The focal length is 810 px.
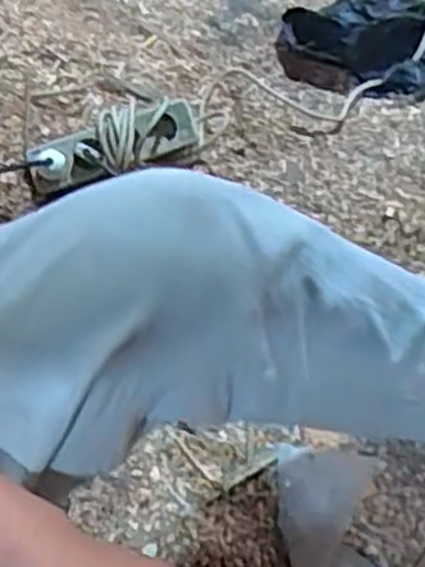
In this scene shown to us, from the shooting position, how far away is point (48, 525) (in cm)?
41.4

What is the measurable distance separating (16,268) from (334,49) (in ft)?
2.392

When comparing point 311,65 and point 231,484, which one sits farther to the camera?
point 311,65

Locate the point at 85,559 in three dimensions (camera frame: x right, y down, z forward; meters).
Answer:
(-0.065, 0.139, 0.412)

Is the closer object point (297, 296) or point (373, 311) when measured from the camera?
point (297, 296)

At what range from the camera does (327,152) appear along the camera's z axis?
3.400ft

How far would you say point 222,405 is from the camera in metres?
0.552

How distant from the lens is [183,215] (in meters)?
0.484

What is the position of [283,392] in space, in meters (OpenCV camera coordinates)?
(0.049, 0.075, 0.574)

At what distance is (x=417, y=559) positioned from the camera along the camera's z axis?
781mm

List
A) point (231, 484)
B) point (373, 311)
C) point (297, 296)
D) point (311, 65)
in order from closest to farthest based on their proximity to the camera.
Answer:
point (297, 296) < point (373, 311) < point (231, 484) < point (311, 65)

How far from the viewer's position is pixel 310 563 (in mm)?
769

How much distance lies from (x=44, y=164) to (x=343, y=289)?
44.8 cm

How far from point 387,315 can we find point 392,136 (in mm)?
503

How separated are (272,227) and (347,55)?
61.4 centimetres

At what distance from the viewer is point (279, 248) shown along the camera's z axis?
1.745 feet

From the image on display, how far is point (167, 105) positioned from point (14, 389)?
1.862 ft

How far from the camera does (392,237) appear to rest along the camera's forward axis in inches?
38.77

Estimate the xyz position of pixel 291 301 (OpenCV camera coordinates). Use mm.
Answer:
(52, 11, 549)

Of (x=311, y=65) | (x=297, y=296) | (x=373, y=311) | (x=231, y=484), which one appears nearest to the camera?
(x=297, y=296)

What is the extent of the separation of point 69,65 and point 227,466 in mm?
562

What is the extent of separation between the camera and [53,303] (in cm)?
45.1
